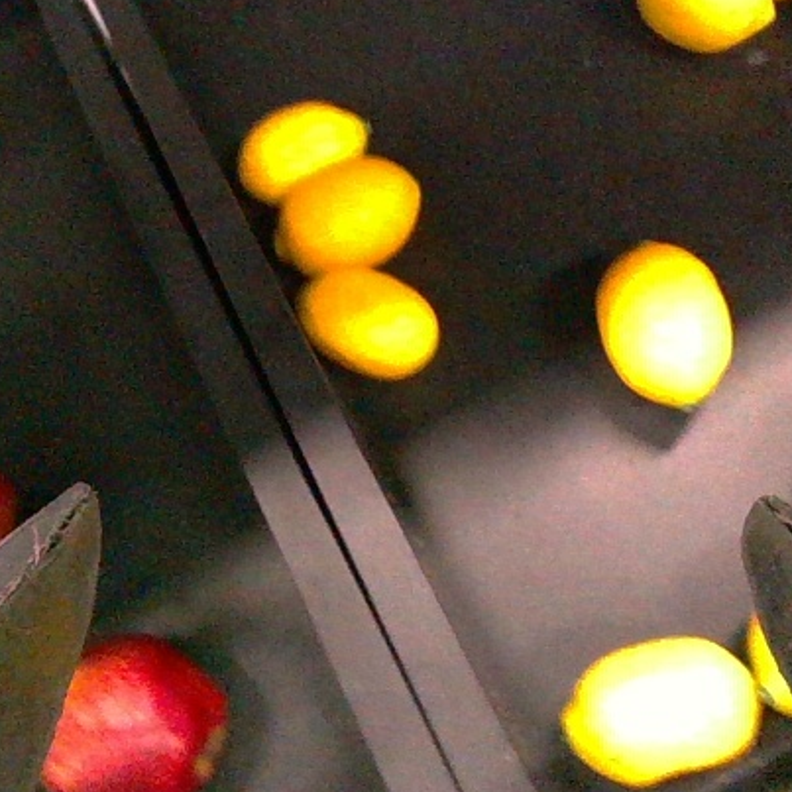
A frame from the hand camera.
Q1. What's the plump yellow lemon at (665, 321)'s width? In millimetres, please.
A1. around 66 millimetres

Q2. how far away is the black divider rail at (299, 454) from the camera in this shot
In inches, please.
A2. around 15.5 inches

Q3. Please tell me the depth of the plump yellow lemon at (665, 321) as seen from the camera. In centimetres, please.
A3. around 38.8 centimetres

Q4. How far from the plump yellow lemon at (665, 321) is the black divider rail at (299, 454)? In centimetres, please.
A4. around 19.4 centimetres

